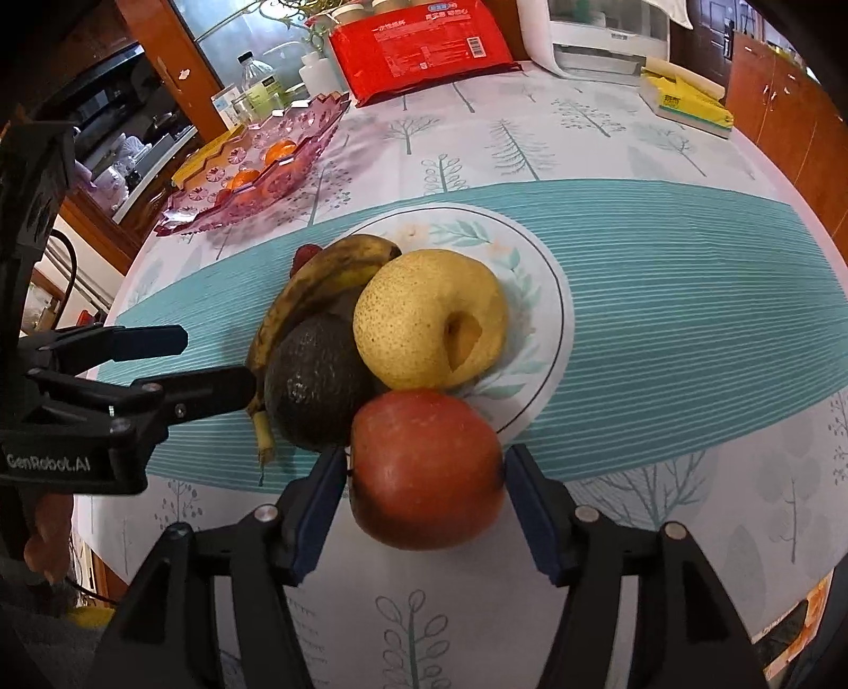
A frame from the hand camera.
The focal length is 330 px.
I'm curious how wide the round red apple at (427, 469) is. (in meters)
I'd estimate 0.054 m.
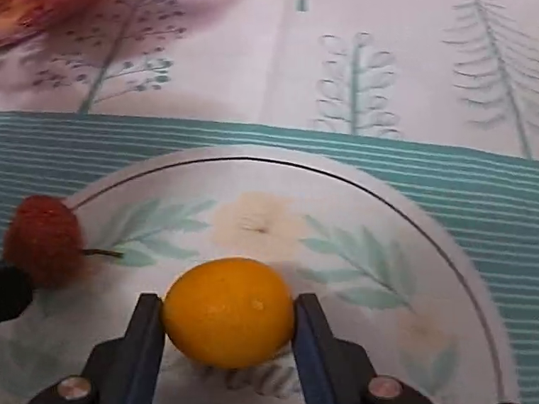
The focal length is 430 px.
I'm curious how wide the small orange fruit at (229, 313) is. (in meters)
I'd estimate 0.034 m.
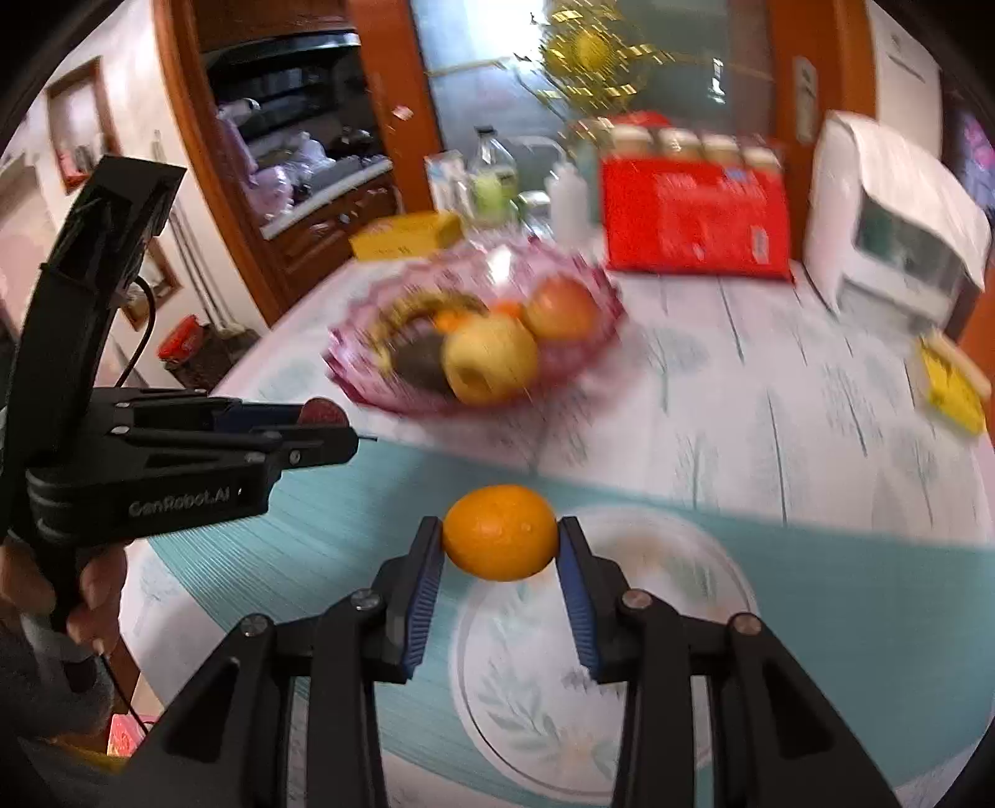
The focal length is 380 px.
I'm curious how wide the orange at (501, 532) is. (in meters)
I'd estimate 0.035 m.
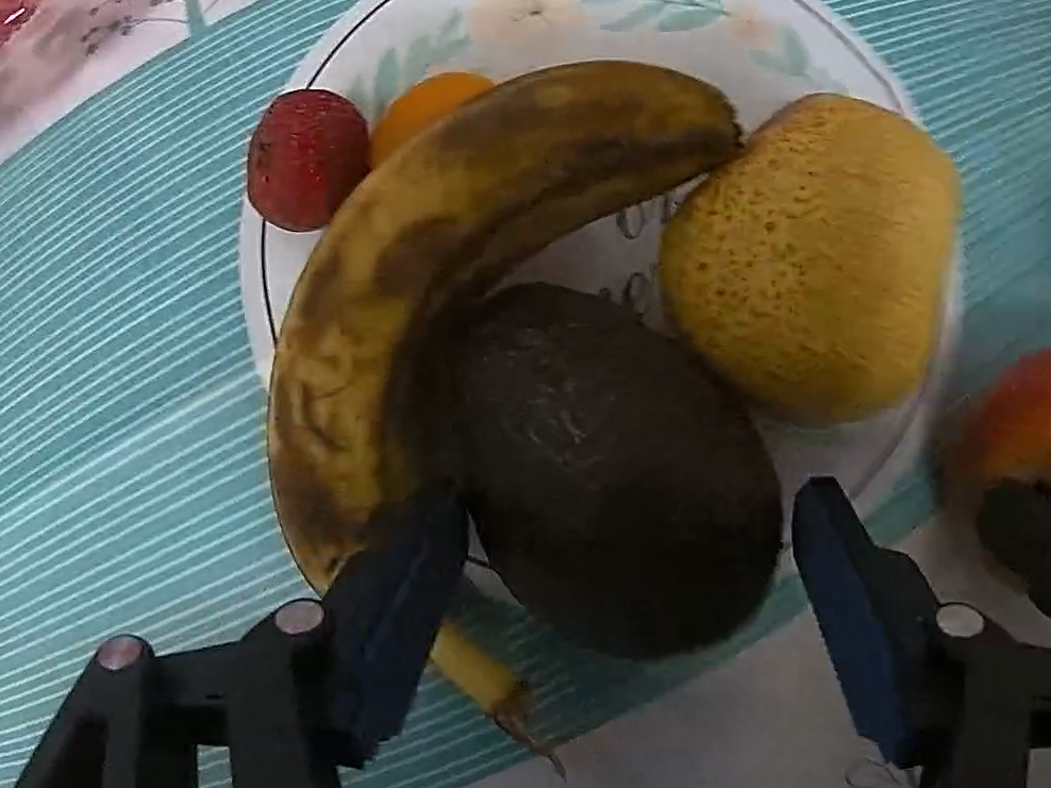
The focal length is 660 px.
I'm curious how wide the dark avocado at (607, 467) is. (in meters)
I'd estimate 0.054 m.
